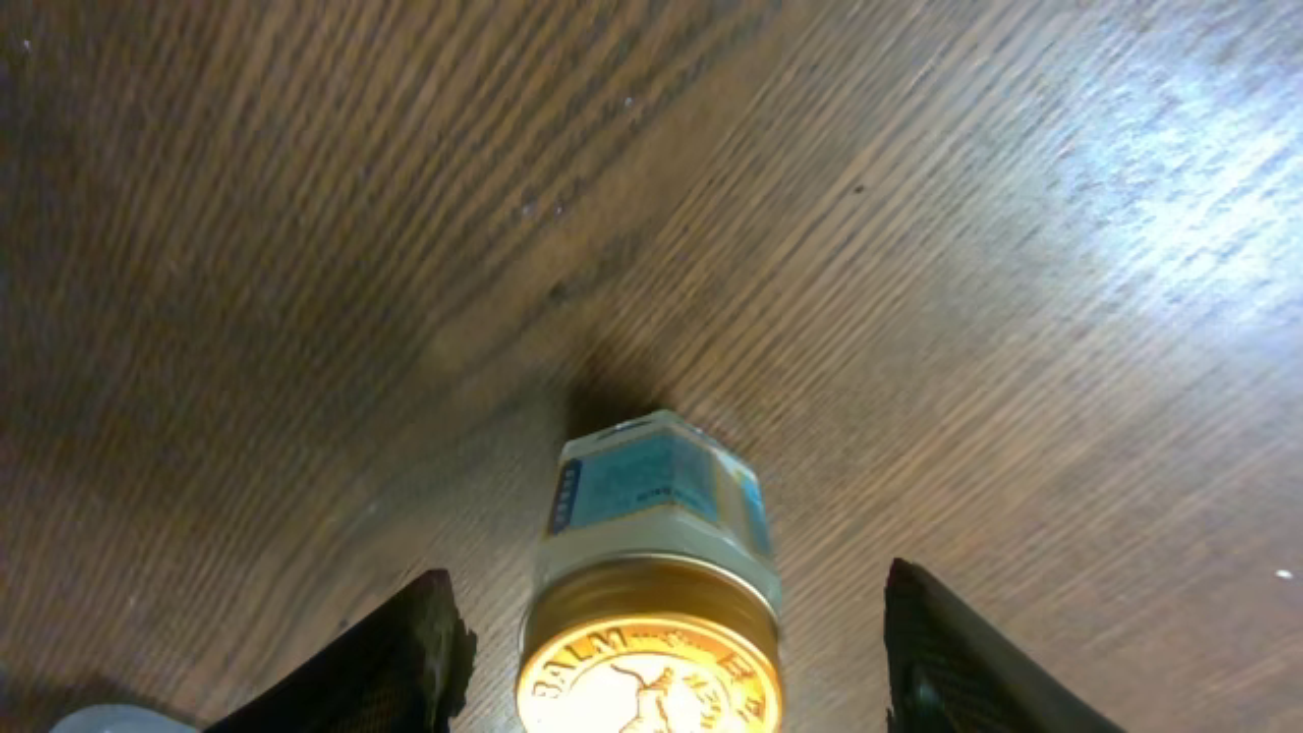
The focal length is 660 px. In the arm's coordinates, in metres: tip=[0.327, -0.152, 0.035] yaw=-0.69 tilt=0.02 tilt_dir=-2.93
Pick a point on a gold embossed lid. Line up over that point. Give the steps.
Gold embossed lid: pixel (662, 664)
Where the gripper would land: (644, 606)
Gap right in the picture ≈ 0.003 m
Gap up in the picture ≈ -0.002 m
Picture right, in the arm's axes = (cos(yaw), sin(yaw)) = (cos(-0.69), sin(-0.69)) = (0.771, -0.637)
Picture up, in the arm's axes = (-sin(yaw), cos(yaw)) = (0.637, 0.771)
Move = gap right × picture right + gap up × picture up = 0.003 × (0.771, -0.637) + (-0.002) × (0.637, 0.771) = (0.001, -0.003) m
New position = tip + move = (0.327, -0.152) + (0.001, -0.003) = (0.328, -0.155) m
Length of the move = √(0.001² + (-0.003)²) = 0.003 m
Lined up already (within 0.02 m)? 0.003 < 0.02, so yes
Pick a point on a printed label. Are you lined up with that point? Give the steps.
Printed label: pixel (648, 475)
Where the gripper would land: (644, 606)
Gap right in the picture ≈ 0.000 m
Gap up in the picture ≈ 0.008 m
Picture right, in the arm's axes = (cos(yaw), sin(yaw)) = (cos(-0.69), sin(-0.69)) = (0.771, -0.637)
Picture up, in the arm's axes = (-sin(yaw), cos(yaw)) = (0.637, 0.771)
Move = gap right × picture right + gap up × picture up = 0.000 × (0.771, -0.637) + 0.008 × (0.637, 0.771) = (0.005, 0.006) m
New position = tip + move = (0.327, -0.152) + (0.005, 0.006) = (0.332, -0.146) m
Length of the move = √(0.005² + 0.006²) = 0.008 m
Lined up (within 0.02 m)? 0.008 < 0.02, so yes
